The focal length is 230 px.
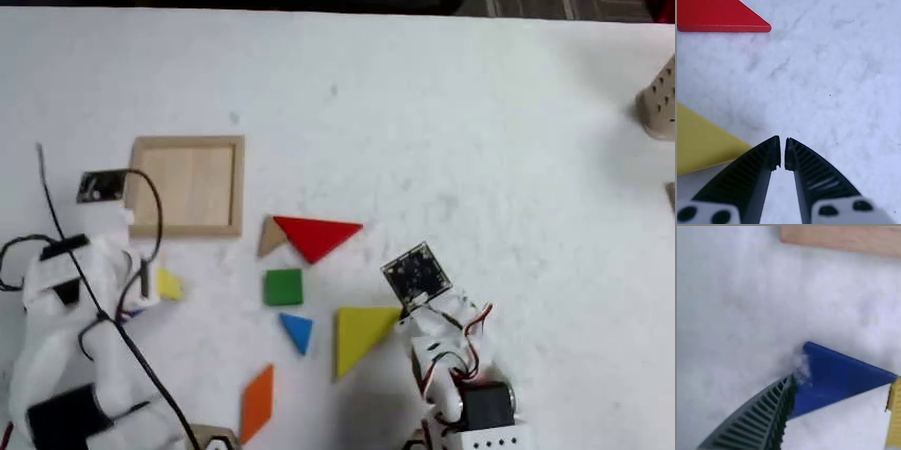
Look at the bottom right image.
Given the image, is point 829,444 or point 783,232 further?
point 829,444

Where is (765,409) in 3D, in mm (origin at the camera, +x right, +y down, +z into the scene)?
(-10, 31, 100)

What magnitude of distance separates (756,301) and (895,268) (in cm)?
7.1

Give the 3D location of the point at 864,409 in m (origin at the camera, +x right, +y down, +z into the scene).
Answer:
(0.045, 0.043, 0.132)

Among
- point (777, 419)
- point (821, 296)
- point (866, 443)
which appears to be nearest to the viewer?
point (777, 419)

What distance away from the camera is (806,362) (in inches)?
4.83

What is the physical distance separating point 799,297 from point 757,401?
0.182 ft

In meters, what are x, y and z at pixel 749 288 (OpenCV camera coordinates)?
(-0.020, -0.025, 0.121)

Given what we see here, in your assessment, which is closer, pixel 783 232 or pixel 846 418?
pixel 783 232

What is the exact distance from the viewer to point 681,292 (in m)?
0.12

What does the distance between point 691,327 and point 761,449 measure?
0.08 metres

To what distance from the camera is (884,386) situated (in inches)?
4.95

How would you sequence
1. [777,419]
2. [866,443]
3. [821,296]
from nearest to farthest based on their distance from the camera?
1. [777,419]
2. [821,296]
3. [866,443]

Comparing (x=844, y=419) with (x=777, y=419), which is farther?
(x=844, y=419)

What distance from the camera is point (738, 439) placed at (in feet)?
0.28

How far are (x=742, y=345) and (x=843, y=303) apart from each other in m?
0.06

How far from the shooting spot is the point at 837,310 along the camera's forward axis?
0.387 feet

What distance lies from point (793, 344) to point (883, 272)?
2.29 inches

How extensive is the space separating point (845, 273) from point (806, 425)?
92 mm

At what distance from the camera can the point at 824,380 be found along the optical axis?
0.399 ft

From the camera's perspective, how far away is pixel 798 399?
127mm

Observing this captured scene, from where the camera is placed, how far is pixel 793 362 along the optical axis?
129 mm

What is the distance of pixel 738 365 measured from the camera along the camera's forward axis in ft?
0.44
